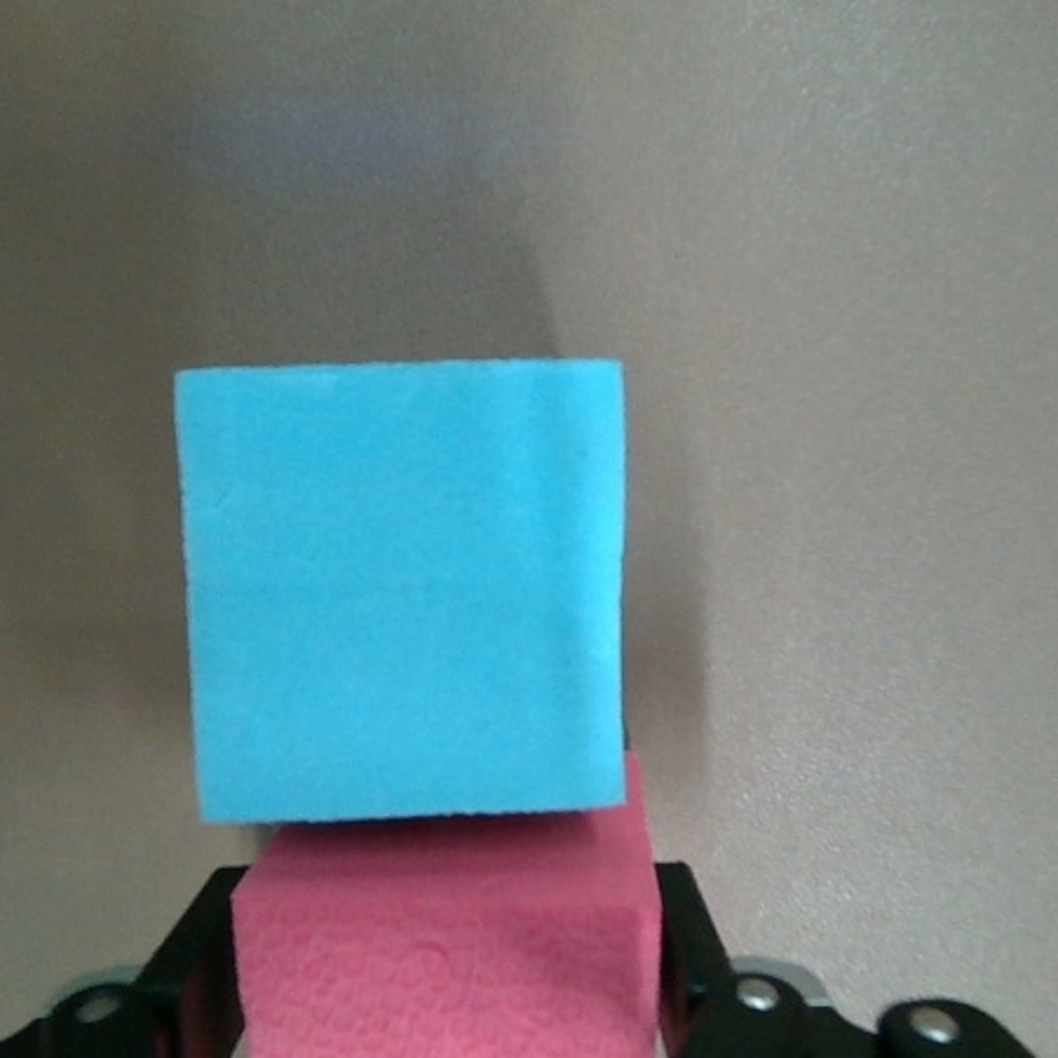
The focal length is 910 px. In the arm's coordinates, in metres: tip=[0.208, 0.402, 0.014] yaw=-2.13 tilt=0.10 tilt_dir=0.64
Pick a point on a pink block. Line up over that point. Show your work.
Pink block: pixel (453, 972)
Going straight down, the gripper lands at: (454, 897)
Offset right in the picture: about 0.006 m
Offset up in the picture: about 0.007 m (as if seen from straight overhead; perspective puts the point's pixel below the landing spot)
Picture right, in the arm's axes = (cos(yaw), sin(yaw)) = (cos(-2.13), sin(-2.13)) = (-0.531, -0.848)
Picture up, in the arm's axes = (-sin(yaw), cos(yaw)) = (0.848, -0.531)
Move = offset right * picture right + offset up * picture up = 0.006 * (-0.531, -0.848) + 0.007 * (0.848, -0.531) = (0.003, -0.009) m
Target = tip + move = (0.208, 0.402) + (0.003, -0.009) = (0.211, 0.393) m
Length of the move = sqrt(0.003^2 + (-0.009)^2) = 0.009 m
Lined up to begin with (within 0.02 m)? 0.009 < 0.02, so yes
